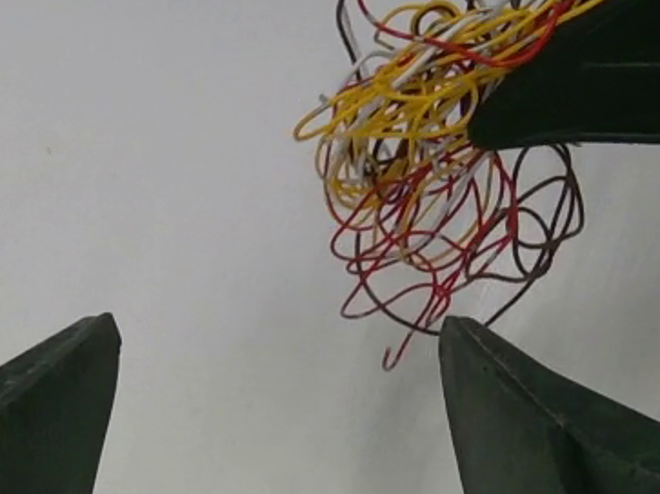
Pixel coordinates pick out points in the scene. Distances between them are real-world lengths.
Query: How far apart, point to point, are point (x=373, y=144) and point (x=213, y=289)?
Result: 179 mm
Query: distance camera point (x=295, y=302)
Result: 363 mm
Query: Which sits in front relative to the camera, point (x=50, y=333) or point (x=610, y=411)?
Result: Point (x=610, y=411)
